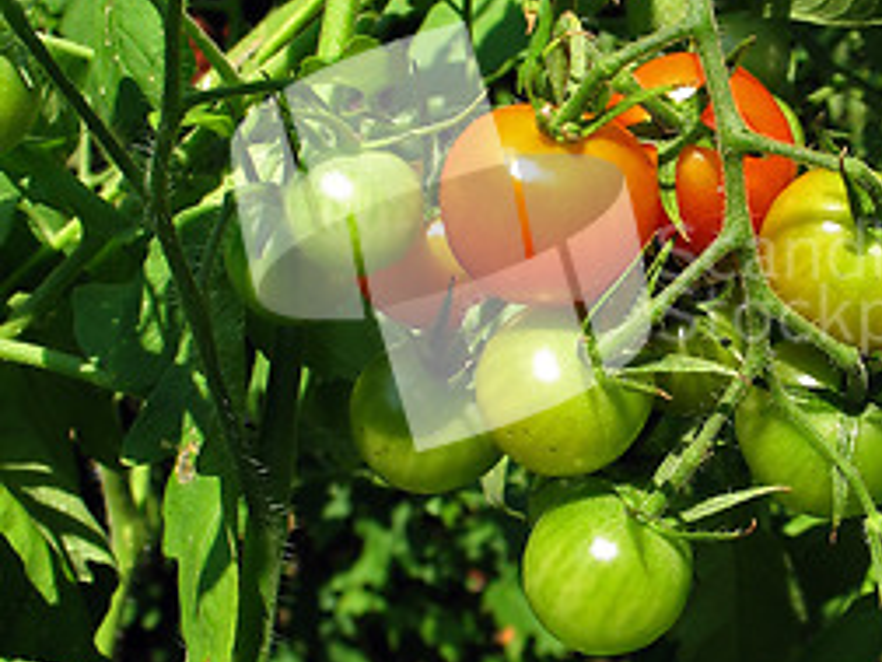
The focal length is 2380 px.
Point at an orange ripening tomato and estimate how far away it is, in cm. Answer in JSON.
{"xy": [547, 208], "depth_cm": 31.4}
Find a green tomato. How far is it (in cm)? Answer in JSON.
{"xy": [855, 264], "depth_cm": 33.0}
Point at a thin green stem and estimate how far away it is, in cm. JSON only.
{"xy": [253, 653], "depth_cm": 35.9}
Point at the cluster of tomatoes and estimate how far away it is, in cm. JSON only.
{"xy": [600, 264], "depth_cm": 32.4}
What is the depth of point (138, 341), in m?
0.36
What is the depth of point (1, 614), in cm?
39.6
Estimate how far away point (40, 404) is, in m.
0.42
